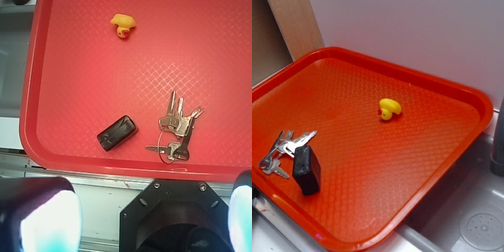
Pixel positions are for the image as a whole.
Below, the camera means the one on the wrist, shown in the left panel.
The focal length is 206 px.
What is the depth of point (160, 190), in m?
0.263
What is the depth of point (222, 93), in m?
0.283
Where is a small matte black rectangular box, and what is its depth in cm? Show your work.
Position in the image: (116, 131)
Edge pixels: (100, 143), (133, 122)
Apparent size = sqrt((133 - 100)**2 + (143 - 122)**2) = 39 px
Actual size ~ 4.7 cm
Distance = focal length * actual size / apparent size = 206 * 4.7 / 39 = 24.8 cm
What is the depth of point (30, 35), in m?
0.291
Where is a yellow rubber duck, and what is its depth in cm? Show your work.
Position in the image: (122, 25)
Edge pixels: (118, 14), (129, 33)
Apparent size = sqrt((129 - 118)**2 + (33 - 14)**2) = 22 px
Actual size ~ 2.9 cm
Distance = focal length * actual size / apparent size = 206 * 2.9 / 22 = 27.2 cm
